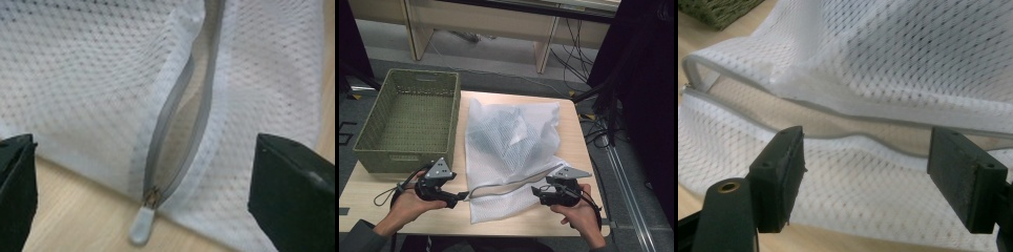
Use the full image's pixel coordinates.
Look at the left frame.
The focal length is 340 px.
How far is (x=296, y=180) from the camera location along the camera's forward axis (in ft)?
0.276

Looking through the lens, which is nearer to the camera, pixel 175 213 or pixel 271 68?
pixel 175 213

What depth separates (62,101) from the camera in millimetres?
188

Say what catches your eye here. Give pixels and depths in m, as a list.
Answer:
- grey zipper (143,225): 0.179 m

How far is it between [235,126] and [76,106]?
0.102 metres

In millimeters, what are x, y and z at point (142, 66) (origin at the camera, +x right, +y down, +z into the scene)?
(-14, -32, 188)

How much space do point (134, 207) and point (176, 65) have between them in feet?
0.263

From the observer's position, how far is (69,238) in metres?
0.170

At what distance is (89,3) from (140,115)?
0.308 feet

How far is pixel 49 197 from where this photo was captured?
18.0cm

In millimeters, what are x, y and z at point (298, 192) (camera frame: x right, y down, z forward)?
(30, 15, 83)

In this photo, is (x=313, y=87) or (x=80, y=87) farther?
(x=313, y=87)

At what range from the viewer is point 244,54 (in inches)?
10.49

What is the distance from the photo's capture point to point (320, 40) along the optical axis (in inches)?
10.76

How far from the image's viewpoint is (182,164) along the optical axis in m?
0.189

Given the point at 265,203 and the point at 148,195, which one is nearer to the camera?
the point at 265,203

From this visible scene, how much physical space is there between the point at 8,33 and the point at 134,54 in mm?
83

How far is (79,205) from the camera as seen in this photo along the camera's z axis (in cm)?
18.1
